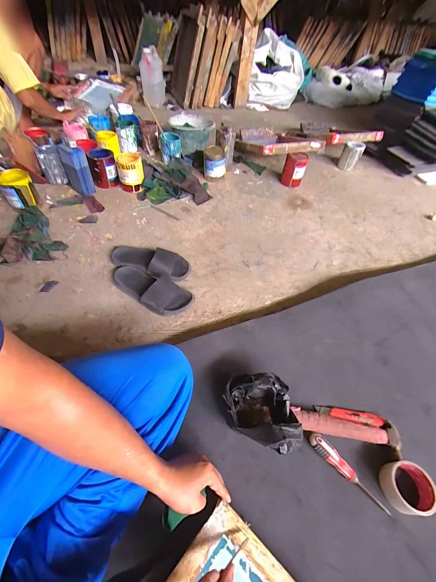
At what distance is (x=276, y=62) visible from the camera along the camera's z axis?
1.58 m

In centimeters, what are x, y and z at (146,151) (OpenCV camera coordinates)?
(-39.4, -77.4, 138.8)

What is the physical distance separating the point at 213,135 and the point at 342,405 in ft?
5.11

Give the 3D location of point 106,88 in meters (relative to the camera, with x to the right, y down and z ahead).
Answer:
(-0.659, -1.195, 1.479)

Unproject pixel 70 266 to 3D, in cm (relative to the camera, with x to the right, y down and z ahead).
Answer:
(-49.5, -8.2, 84.2)

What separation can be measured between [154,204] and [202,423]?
0.94m

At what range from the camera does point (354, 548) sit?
1.536ft

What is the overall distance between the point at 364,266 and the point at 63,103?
5.420 feet

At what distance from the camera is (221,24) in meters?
1.40

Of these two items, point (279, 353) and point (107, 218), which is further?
point (107, 218)

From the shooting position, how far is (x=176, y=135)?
4.145 ft

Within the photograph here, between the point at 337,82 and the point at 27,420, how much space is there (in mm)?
2435

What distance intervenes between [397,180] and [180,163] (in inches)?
46.37

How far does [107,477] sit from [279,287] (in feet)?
2.34

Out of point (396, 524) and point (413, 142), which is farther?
point (413, 142)

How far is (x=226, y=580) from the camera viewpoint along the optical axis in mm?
364

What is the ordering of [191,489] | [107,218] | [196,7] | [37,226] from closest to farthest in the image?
[191,489] → [37,226] → [107,218] → [196,7]

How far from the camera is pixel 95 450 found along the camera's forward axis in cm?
35.7

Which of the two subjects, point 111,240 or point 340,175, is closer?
point 111,240

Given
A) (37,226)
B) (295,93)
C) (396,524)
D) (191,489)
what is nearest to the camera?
(191,489)

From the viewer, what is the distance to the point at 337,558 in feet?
1.50

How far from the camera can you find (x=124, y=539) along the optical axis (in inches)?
17.69

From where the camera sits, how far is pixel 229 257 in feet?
3.30
